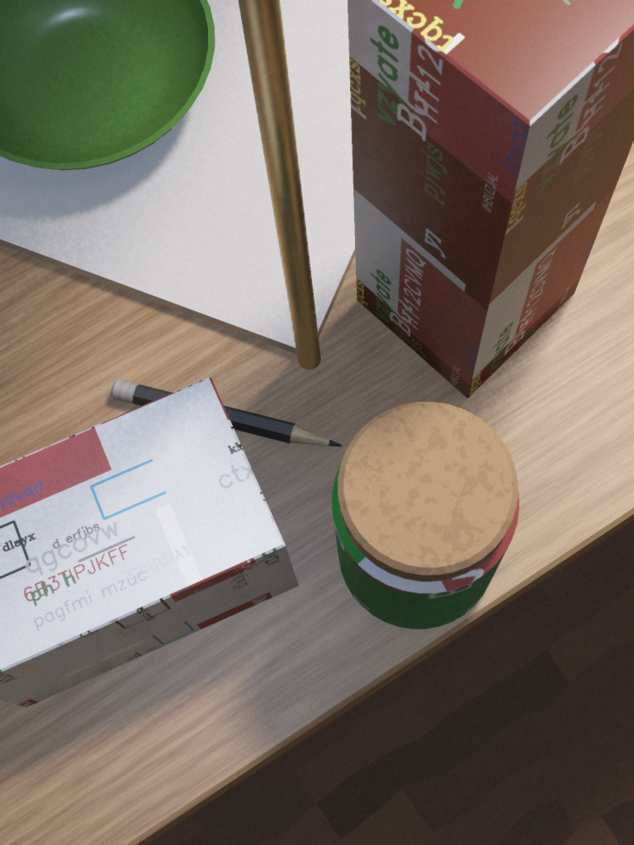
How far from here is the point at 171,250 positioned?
20.13 inches

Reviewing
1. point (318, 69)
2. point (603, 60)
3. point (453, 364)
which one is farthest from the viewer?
point (318, 69)

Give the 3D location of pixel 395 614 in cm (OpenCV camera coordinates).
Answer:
(2.9, 7.1, 43.0)

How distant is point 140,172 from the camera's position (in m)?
0.525

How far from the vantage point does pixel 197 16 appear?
0.522 m

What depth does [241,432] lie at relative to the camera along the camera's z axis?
49.0cm

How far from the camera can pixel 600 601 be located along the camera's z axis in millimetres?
1137

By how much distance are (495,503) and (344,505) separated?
48mm

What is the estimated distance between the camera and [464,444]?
37.5cm

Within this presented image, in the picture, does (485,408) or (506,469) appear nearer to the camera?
(506,469)

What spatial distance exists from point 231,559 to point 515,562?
13.1 centimetres

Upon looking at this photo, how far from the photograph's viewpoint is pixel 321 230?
0.511 m

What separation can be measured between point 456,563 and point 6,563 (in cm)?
15.6

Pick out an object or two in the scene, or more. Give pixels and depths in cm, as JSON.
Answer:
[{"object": "jar", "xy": [423, 513], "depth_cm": 36.8}]

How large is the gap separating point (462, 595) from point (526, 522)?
0.275 ft

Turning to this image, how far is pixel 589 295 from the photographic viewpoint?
503 mm

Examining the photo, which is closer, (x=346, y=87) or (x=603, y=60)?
(x=603, y=60)

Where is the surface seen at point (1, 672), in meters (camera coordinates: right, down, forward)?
(-0.106, 0.084, 0.388)
